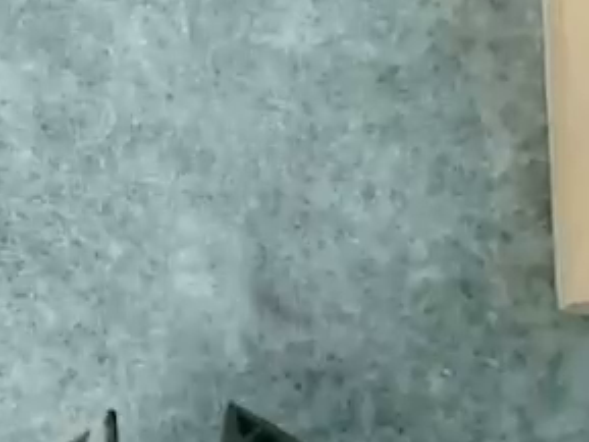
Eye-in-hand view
From where this photo was taken, how far away is pixel (80, 322) in m? Number only. 0.173
Report the depth value at pixel (551, 51). (in m) Number only. 0.192
For this image, determine the depth of pixel (320, 320). (in m) Number only. 0.179
Find the distance between pixel (357, 9) and the camera. (in m) Number only. 0.194
Tell me how far into the scene pixel (162, 100) sits, measured from the camera. (in m) Number only. 0.186
What's the straight distance from pixel (80, 322) over to pixel (162, 100) in m? Number only. 0.047
i need the depth for pixel (325, 90)
(in m) Number only. 0.190
Estimate how far from the lens pixel (294, 208) is. (in m) Number only. 0.183
